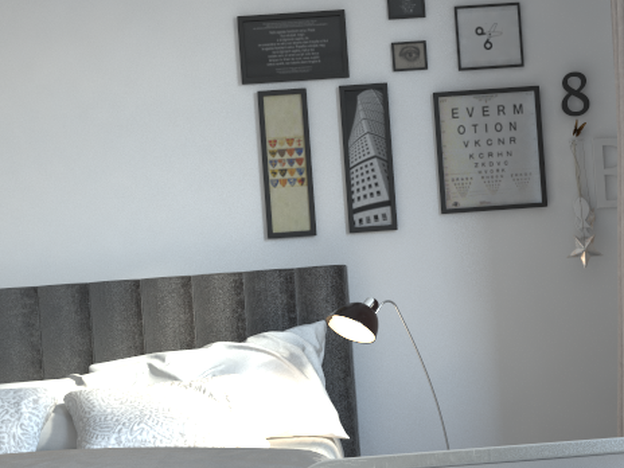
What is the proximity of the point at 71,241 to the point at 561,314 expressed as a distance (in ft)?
5.54

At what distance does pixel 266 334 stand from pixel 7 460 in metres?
1.13

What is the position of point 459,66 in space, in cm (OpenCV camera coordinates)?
(50, -57, 408)

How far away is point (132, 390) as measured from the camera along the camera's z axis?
3463 mm

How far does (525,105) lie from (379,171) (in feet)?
1.79

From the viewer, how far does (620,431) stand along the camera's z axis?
3.68 metres

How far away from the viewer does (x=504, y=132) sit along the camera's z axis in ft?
13.3

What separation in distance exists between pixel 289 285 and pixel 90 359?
0.69m

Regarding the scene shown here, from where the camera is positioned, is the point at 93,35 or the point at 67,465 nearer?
the point at 67,465

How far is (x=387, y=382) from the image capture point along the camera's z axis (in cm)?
406

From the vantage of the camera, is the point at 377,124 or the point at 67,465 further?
the point at 377,124

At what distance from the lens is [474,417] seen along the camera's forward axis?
403 cm

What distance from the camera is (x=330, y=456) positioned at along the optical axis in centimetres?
335

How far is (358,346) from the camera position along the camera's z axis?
4077 mm

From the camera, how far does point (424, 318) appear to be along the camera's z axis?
4.06 m

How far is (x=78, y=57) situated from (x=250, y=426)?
154cm

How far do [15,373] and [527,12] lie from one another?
209 cm

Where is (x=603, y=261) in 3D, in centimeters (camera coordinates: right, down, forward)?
(100, 9, 402)

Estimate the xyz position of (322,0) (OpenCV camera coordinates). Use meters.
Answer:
(0.04, -0.80, 4.14)

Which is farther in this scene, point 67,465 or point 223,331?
point 223,331

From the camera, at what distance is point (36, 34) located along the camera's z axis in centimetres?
421
